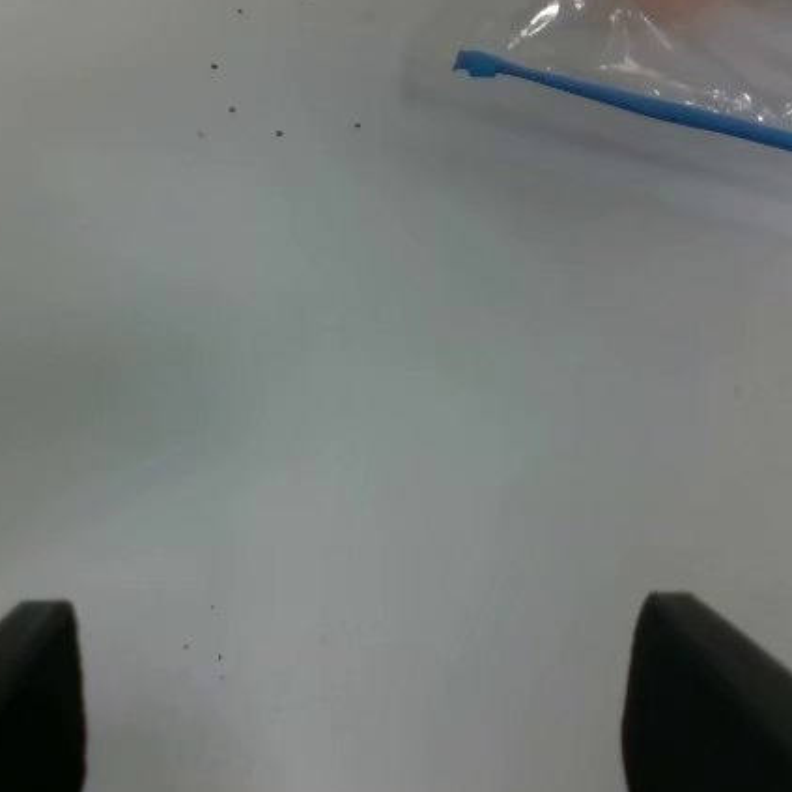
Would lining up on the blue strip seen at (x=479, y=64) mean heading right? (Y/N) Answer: Y
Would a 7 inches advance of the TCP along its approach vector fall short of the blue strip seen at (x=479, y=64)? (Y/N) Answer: Y
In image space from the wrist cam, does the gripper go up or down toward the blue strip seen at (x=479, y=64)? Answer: up
